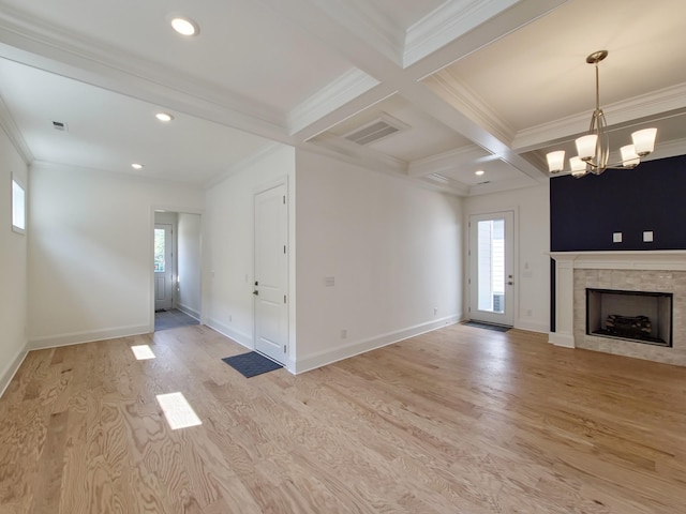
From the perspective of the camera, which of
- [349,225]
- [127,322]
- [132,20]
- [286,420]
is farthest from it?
[127,322]

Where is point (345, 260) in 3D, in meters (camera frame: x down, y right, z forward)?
(0.05, 0.04, 4.12)

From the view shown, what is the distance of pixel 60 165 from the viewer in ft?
15.1

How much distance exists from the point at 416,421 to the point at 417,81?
111 inches

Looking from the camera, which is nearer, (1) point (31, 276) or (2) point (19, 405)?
(2) point (19, 405)

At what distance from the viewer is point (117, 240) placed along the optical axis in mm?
5113

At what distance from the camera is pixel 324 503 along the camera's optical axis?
1.73m

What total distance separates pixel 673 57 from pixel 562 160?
975 mm

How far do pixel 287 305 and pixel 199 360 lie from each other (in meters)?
1.52

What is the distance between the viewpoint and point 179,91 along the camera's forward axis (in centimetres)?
254

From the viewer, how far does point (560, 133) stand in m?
3.39

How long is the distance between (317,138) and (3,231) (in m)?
3.52

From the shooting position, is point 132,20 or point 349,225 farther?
point 349,225

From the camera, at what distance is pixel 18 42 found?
193 cm

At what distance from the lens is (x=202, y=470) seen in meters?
1.98

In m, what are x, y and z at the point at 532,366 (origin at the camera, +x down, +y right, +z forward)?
(1.42, 2.44, 3.82)

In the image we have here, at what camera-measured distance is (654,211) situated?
412 centimetres

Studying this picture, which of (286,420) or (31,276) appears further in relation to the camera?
(31,276)

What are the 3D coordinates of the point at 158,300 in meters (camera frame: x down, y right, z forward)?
(1.11, -4.72, 7.56)

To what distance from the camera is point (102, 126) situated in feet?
11.0

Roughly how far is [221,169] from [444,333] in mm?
4838

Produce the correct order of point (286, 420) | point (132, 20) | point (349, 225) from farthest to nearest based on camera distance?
point (349, 225) > point (286, 420) > point (132, 20)

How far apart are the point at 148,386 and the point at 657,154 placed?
7.09 m
